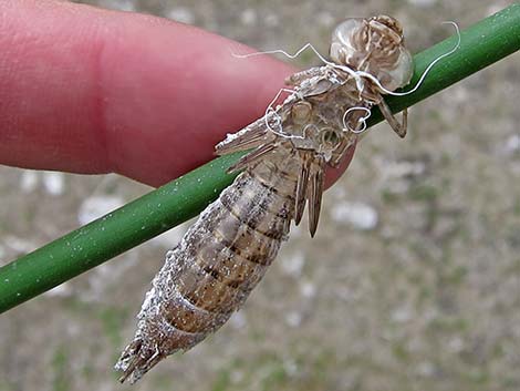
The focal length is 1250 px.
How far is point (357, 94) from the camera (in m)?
0.122
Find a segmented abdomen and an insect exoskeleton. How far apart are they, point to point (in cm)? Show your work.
Segmented abdomen: pixel (216, 264), depth ≈ 12.5 cm
Insect exoskeleton: pixel (269, 189), depth ≈ 12.5 cm
Difference across the image ≈ 0.9 cm
Depth difference = 12.5 - 12.5 = 0.0 cm
Straight-line distance = √(difference across the image² + depth difference²) = √(0.9² + 0.0²) = 0.9 cm
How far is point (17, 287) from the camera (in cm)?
11.4
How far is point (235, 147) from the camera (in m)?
0.122
